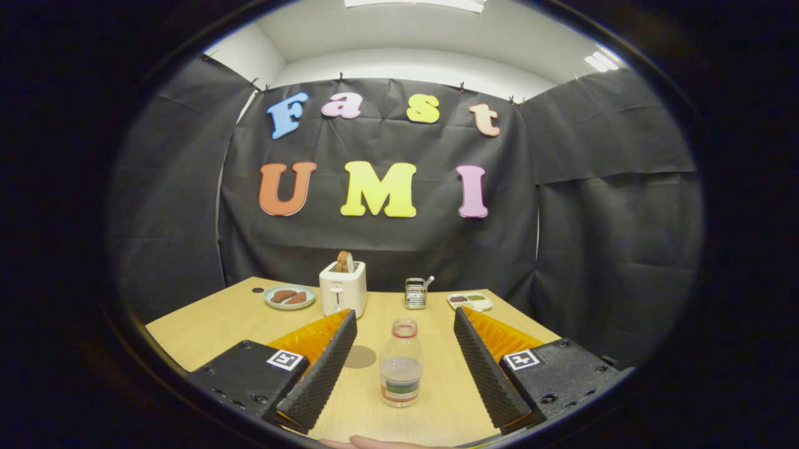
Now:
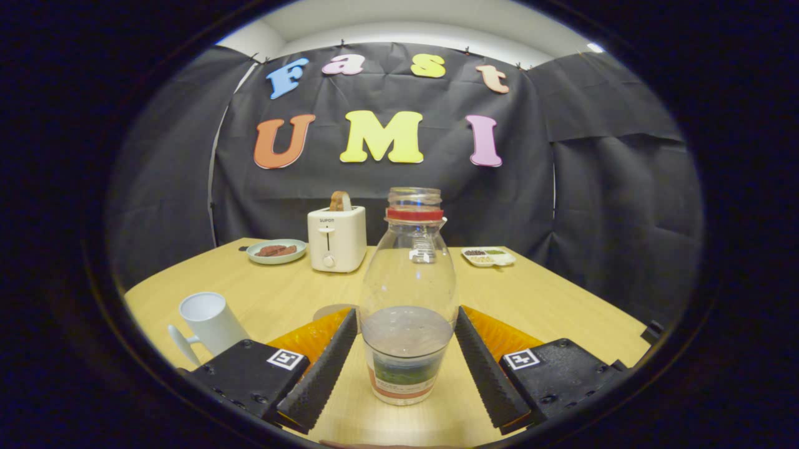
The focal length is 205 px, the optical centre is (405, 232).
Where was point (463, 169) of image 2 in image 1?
[452, 221]
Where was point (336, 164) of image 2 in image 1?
[337, 216]
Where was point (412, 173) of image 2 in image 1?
[405, 226]
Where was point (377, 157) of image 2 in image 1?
[374, 211]
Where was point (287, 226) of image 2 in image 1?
[294, 271]
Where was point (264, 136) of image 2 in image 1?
[268, 181]
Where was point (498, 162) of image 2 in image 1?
[484, 213]
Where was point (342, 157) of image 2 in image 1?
[342, 210]
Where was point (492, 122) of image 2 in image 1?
[480, 171]
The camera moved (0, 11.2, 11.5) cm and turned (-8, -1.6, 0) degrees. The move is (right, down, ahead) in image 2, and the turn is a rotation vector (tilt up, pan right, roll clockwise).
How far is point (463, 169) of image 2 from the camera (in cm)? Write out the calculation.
Match in image 1: (452, 221)
Lens distortion: too large to triangulate
Depth by eye ≈ 80.1 cm
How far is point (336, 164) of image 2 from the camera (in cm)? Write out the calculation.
Match in image 1: (337, 216)
Lens distortion: too large to triangulate
Depth by eye ≈ 76.7 cm
